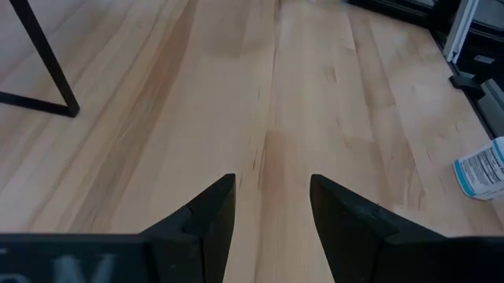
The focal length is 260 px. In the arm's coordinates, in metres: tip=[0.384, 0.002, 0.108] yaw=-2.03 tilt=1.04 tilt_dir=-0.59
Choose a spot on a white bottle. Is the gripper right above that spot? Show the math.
White bottle: pixel (478, 168)
Where the gripper would land: (234, 258)
Gap right in the picture ≈ 0.266 m
Gap up in the picture ≈ 0.103 m
Picture right, in the arm's axes = (cos(yaw), sin(yaw)) = (cos(-2.03), sin(-2.03)) = (-0.443, -0.896)
Picture up, in the arm's axes = (-sin(yaw), cos(yaw)) = (0.896, -0.443)
Move = gap right × picture right + gap up × picture up = 0.266 × (-0.443, -0.896) + 0.103 × (0.896, -0.443) = (-0.026, -0.284) m
Target = tip + move = (0.384, 0.002) + (-0.026, -0.284) = (0.358, -0.282) m
Length of the move = √((-0.026)² + (-0.284)²) = 0.285 m
Lined up (within 0.02 m)? 0.285 ≥ 0.02, so no
